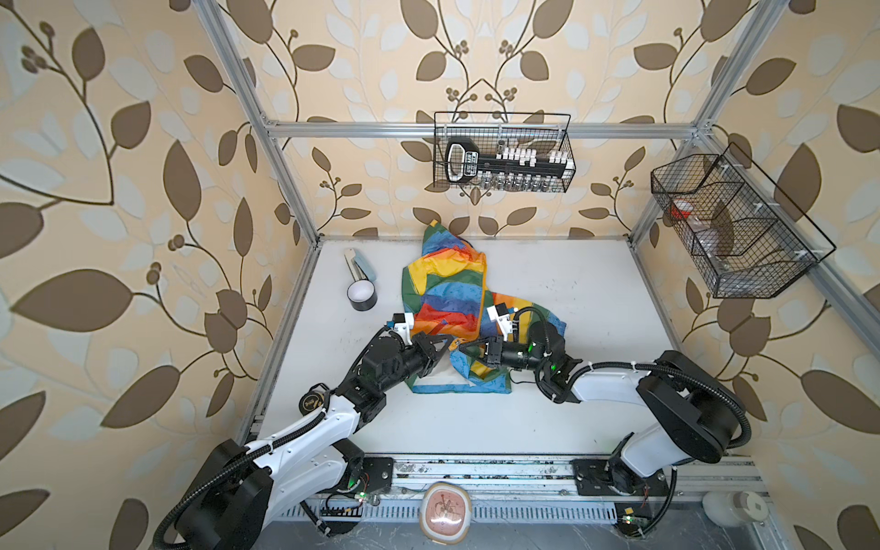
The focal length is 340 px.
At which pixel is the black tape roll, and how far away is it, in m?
(361, 294), 1.077 m
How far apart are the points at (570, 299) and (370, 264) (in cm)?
67.2
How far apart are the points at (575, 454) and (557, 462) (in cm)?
4.7
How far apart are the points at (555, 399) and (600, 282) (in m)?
0.563
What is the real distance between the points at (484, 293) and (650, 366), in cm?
56.9
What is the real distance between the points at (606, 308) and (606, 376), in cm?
51.7
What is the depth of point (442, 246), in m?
1.100
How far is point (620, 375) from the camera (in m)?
0.548
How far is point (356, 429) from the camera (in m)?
0.602
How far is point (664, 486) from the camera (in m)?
0.745
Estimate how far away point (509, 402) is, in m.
0.873
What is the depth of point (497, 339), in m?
0.726
